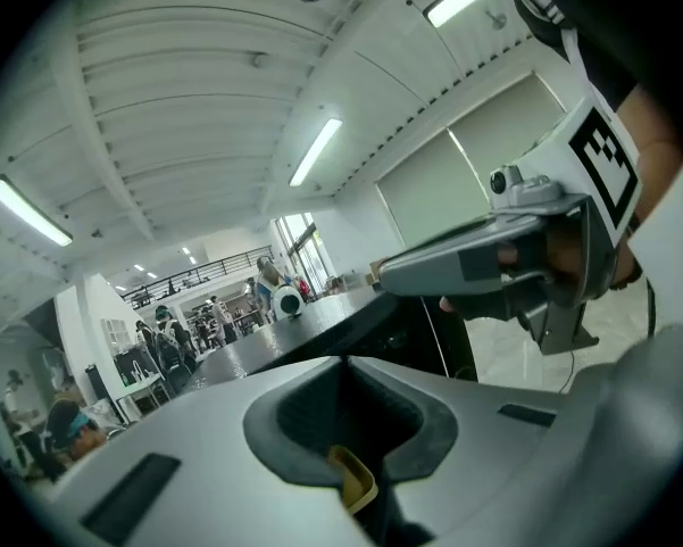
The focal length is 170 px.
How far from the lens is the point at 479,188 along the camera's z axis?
2.398 metres

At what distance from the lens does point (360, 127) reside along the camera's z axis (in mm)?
2290

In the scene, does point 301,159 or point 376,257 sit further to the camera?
point 376,257

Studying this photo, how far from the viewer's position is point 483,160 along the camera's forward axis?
2.145m

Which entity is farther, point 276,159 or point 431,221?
point 431,221

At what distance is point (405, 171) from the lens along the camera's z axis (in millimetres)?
3130

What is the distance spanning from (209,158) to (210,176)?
361mm

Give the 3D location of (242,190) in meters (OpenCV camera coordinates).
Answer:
(-1.750, -1.469, 2.633)

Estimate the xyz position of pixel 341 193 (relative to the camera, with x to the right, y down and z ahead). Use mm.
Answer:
(-5, -2086, 4254)

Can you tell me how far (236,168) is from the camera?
2.096 m

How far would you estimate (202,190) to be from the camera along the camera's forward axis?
2.090m

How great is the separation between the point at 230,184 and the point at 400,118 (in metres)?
3.084

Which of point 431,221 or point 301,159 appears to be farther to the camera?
point 431,221

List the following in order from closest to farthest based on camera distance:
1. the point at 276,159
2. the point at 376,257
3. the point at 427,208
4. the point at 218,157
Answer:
the point at 218,157 → the point at 276,159 → the point at 427,208 → the point at 376,257

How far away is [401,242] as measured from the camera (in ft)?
12.412

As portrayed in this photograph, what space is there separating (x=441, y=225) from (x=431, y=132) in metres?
1.802

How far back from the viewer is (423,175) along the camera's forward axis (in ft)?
9.677

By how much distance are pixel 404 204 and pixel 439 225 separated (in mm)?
885

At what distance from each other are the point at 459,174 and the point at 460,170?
0.087 meters

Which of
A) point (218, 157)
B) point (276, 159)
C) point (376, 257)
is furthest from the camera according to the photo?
point (376, 257)

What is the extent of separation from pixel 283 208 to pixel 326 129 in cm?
233.7

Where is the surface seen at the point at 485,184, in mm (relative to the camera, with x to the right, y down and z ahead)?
(2548, -1583, 2296)

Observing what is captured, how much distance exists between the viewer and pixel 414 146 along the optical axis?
2665 mm
